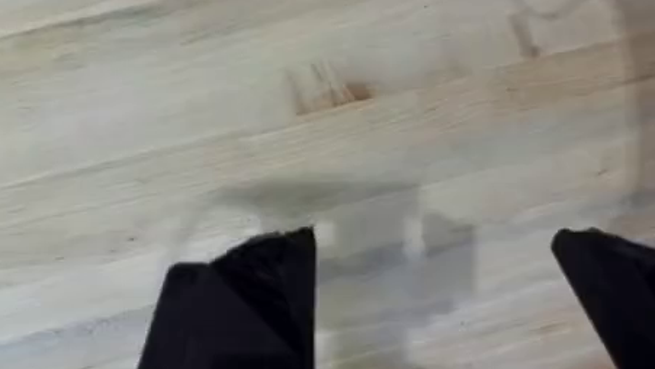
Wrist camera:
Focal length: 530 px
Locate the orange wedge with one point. not visible
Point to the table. (74, 154)
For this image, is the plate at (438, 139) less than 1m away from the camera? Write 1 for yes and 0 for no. not visible
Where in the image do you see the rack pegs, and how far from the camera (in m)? not in frame
